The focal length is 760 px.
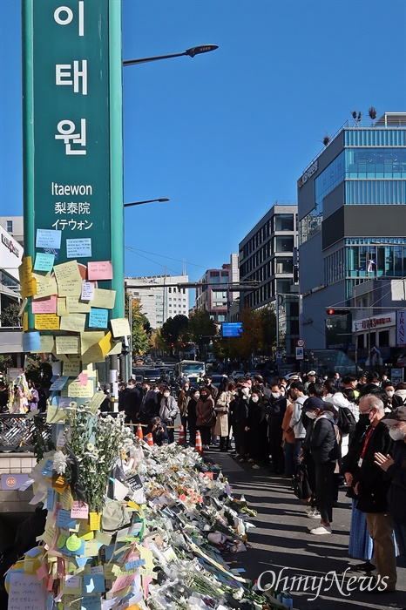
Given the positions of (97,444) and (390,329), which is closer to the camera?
(97,444)

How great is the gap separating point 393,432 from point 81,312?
309 centimetres

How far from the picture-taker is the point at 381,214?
244ft

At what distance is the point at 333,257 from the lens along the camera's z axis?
79312 mm

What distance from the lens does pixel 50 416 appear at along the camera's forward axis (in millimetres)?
5496

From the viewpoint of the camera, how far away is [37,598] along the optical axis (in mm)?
5496

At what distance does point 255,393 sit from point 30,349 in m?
12.8

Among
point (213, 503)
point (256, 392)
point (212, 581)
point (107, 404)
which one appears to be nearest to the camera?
point (212, 581)

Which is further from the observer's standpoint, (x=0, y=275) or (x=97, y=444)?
(x=0, y=275)

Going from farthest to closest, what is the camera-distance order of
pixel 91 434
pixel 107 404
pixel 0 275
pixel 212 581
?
1. pixel 0 275
2. pixel 107 404
3. pixel 212 581
4. pixel 91 434

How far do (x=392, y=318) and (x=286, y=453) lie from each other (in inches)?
1829

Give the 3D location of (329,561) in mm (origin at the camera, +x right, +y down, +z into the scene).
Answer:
(1498, 3033, 8930)

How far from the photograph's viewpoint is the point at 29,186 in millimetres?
5684

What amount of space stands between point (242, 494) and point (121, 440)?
7.70 m

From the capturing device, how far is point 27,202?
5.70 meters

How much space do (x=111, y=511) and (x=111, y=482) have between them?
0.24 metres

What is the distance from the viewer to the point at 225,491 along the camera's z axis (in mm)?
11023

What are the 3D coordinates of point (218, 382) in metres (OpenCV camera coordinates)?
(0.95, 4.79, 46.94)

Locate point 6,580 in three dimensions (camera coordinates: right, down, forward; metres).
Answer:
(-1.46, 2.06, 5.63)

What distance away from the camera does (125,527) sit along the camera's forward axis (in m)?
5.44

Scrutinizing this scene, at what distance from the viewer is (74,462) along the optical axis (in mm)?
5328

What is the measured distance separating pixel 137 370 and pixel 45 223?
65.1 metres
